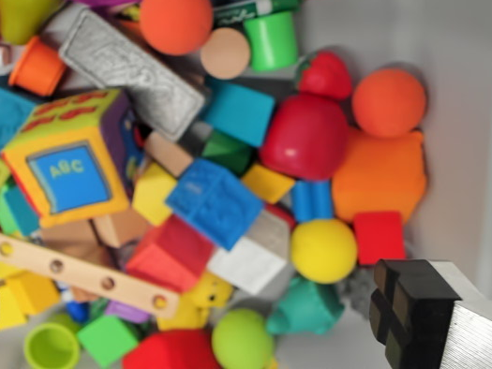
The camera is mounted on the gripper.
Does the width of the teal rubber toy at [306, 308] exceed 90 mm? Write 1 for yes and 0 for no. 0
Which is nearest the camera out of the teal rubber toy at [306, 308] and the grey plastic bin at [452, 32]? It's the grey plastic bin.
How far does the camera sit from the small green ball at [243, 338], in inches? Roughly 18.3 in from the viewpoint.
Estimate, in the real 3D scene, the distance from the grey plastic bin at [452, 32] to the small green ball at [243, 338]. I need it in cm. Looks like 33.5 cm.
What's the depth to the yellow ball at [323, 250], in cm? 43.6 cm, roughly.
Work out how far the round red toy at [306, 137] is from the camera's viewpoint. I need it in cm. Roughly 39.7 cm.
